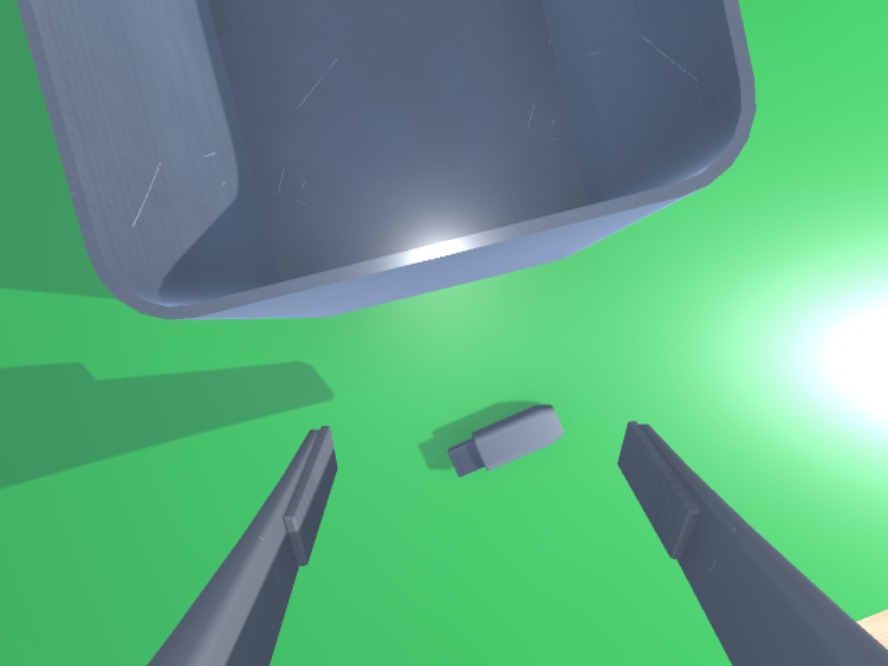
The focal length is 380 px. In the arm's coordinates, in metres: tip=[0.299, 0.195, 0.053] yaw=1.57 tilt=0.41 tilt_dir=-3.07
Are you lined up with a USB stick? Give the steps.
USB stick: pixel (507, 440)
Going straight down, the gripper lands at: (469, 398)
Offset right in the image ≈ 0.015 m
Offset up in the image ≈ -0.015 m
Image right, in the arm's axes = (cos(yaw), sin(yaw)) = (cos(1.57), sin(1.57)) = (0.001, 1.000)
Image up, in the arm's axes = (-sin(yaw), cos(yaw)) = (-1.000, 0.001)
Move = offset right × image right + offset up × image up = 0.015 × (0.001, 1.000) + (-0.015) × (-1.000, 0.001) = (0.015, 0.015) m
Target = tip + move = (0.299, 0.195) + (0.015, 0.015) = (0.314, 0.210) m
Length of the move = √(0.015² + 0.015²) = 0.021 m
Lined up (within 0.02 m)? 0.021 ≥ 0.02, so no
